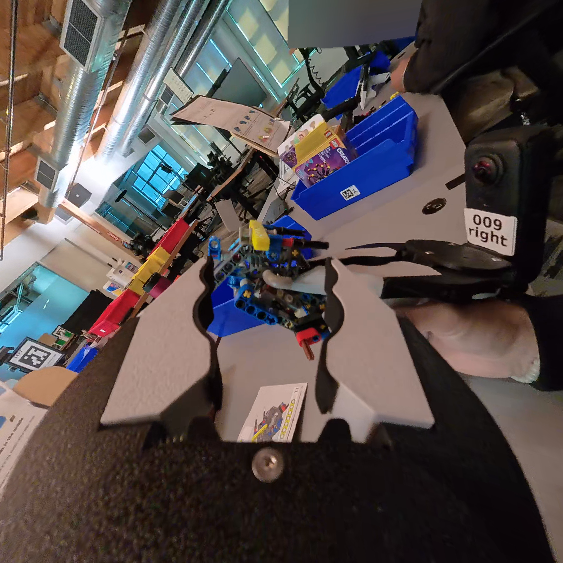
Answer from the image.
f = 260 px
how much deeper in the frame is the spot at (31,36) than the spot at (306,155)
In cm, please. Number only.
247.2
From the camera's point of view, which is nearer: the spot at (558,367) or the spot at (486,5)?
spot at (558,367)
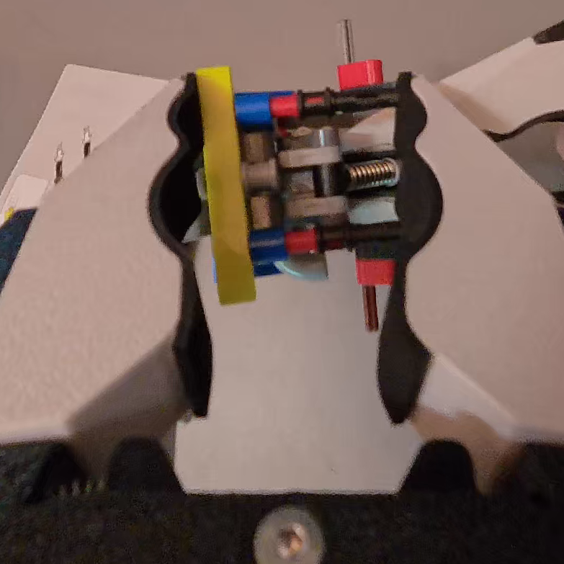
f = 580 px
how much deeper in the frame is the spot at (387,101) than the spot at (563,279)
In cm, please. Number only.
5.2
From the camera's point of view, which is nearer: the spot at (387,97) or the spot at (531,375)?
spot at (531,375)
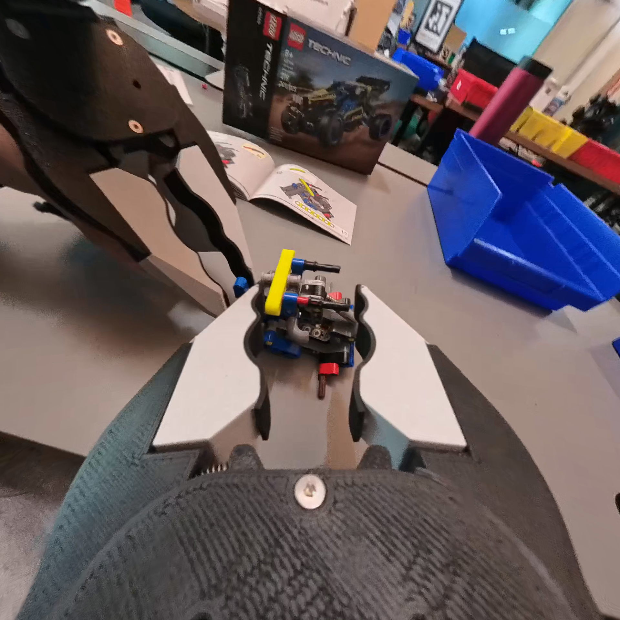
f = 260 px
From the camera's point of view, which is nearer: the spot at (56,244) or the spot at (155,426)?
spot at (155,426)
